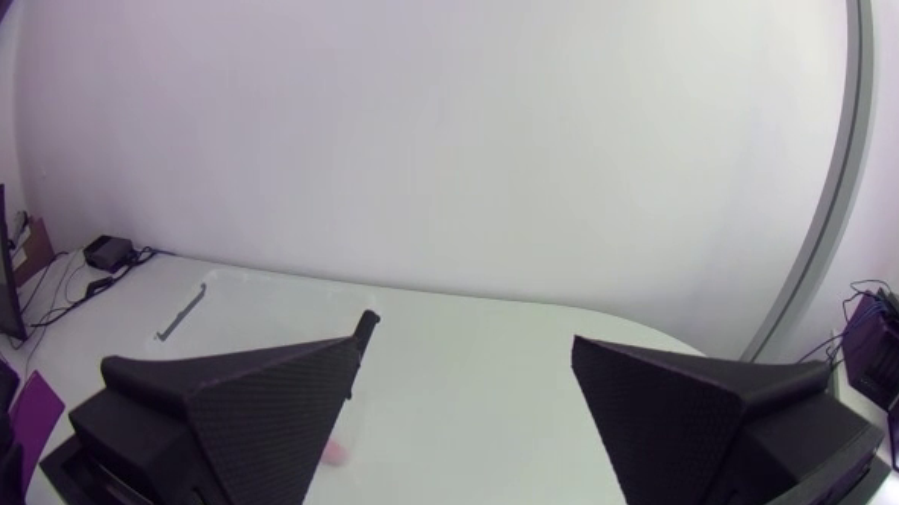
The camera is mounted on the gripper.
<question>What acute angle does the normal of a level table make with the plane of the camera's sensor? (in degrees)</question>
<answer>30 deg.</answer>
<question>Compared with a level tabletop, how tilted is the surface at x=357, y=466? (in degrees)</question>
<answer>0 deg.</answer>
